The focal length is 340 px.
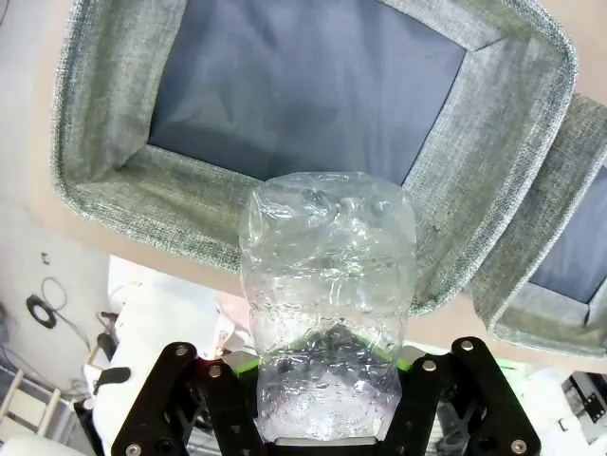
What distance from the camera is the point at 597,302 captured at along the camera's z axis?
333mm

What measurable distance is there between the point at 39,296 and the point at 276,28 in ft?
6.678

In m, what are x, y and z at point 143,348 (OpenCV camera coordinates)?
(-0.213, 0.150, 0.399)

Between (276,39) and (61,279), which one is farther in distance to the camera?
(61,279)

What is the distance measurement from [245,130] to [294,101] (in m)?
0.051

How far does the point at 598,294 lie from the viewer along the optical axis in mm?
334

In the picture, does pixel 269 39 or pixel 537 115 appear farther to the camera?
pixel 269 39

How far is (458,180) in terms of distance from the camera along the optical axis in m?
0.285

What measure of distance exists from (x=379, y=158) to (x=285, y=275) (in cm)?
21.9

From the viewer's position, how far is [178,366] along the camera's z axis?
0.105 m

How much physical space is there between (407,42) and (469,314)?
340 mm

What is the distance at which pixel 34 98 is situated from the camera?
0.265 m

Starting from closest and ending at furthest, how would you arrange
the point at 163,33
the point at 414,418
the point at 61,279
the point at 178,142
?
the point at 414,418
the point at 163,33
the point at 178,142
the point at 61,279

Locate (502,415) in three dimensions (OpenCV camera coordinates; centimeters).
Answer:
(5.5, 5.1, 7.7)

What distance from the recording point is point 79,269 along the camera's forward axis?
1424mm

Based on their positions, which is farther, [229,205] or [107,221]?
[229,205]

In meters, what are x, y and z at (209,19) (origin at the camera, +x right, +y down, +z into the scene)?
(-0.082, -0.179, 0.242)

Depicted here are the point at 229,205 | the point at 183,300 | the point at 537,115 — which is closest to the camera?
the point at 537,115

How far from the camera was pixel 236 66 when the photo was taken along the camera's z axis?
0.867 feet

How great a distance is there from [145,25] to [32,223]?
63.71 inches

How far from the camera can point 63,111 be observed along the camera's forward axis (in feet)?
0.676

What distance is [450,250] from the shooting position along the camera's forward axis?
0.282 metres

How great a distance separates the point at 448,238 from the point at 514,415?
0.227 metres
